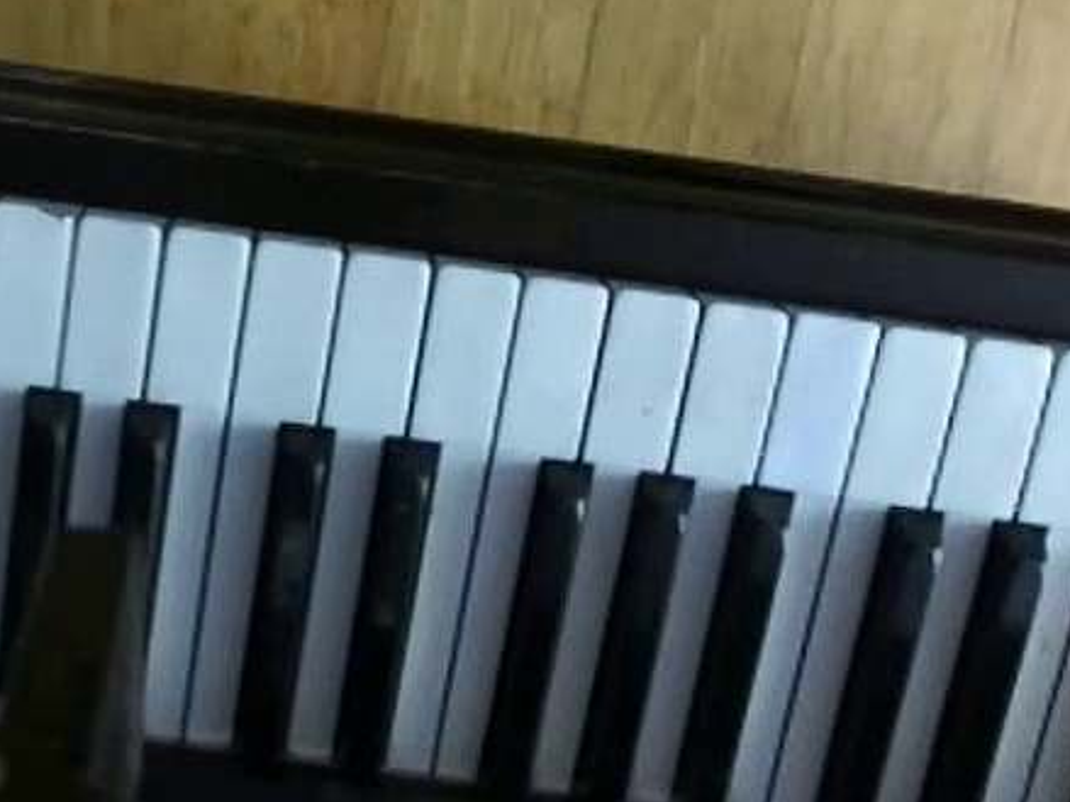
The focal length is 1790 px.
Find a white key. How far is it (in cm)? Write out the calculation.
Location: (549, 369)
Endpoints: (469, 777), (569, 280)
Span in pixels = √((569 − 469)² + (777 − 280)²) = 507 px
Actual span ≈ 14.3 cm
Distance = focal length × actual span / span in pixels = 1790 × 14.3 / 507 = 50.5 cm
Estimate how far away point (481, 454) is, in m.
0.479
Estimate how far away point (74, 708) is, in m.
0.127
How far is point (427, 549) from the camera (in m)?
0.486
